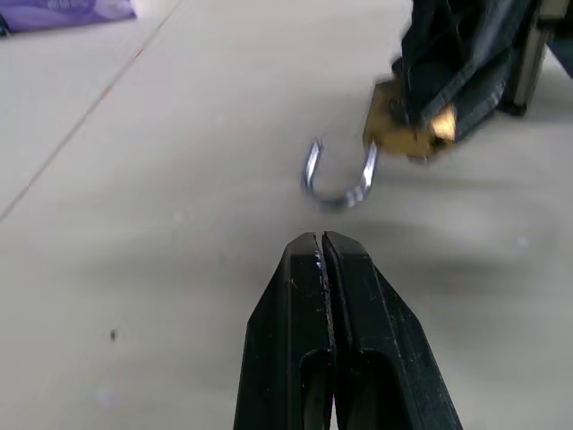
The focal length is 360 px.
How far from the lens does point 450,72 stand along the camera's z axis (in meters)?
0.091

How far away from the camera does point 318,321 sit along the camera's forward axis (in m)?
0.062

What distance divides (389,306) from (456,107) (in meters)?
0.062

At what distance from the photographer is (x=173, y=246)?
182 mm

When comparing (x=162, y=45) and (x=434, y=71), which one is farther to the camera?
(x=162, y=45)

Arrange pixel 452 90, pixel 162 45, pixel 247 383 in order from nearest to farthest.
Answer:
pixel 247 383, pixel 452 90, pixel 162 45

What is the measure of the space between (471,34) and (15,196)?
24.8 centimetres

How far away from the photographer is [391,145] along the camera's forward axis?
0.101 metres

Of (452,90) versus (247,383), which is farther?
(452,90)

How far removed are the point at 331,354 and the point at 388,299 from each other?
0.017 m

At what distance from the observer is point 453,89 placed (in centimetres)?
9.0

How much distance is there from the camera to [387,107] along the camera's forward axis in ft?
0.325

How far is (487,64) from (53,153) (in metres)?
0.257

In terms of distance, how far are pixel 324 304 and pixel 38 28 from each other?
42.4 cm

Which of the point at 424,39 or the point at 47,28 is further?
the point at 47,28

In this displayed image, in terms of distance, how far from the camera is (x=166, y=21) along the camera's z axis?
37.9 centimetres

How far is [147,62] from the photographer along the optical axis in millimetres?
320

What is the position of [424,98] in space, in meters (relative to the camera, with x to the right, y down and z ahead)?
(0.036, -0.031, 0.092)

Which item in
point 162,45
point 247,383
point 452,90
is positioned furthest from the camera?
point 162,45

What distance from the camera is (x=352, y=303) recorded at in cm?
6.4

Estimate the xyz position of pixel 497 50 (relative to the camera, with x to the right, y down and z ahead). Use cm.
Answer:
(5.7, -4.5, 9.4)

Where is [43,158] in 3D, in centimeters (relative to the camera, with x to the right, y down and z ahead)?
(-16.4, -3.9, 23.5)
